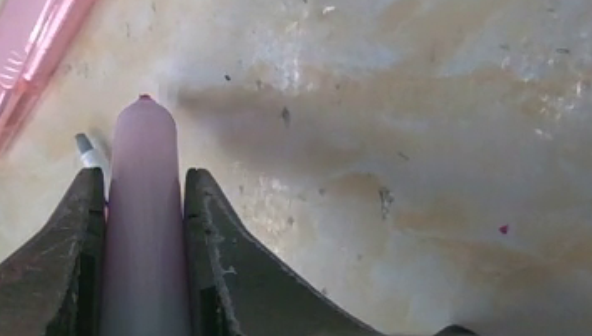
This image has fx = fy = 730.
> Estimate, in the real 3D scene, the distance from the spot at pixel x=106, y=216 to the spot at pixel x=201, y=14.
7.9 cm
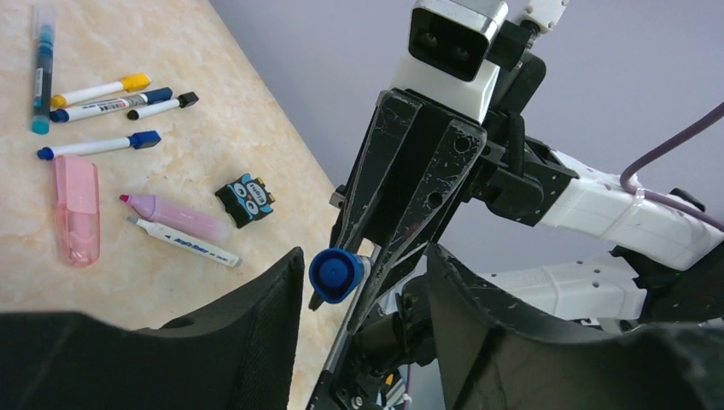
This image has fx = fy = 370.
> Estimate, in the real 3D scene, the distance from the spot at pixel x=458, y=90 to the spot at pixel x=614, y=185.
22.3 cm
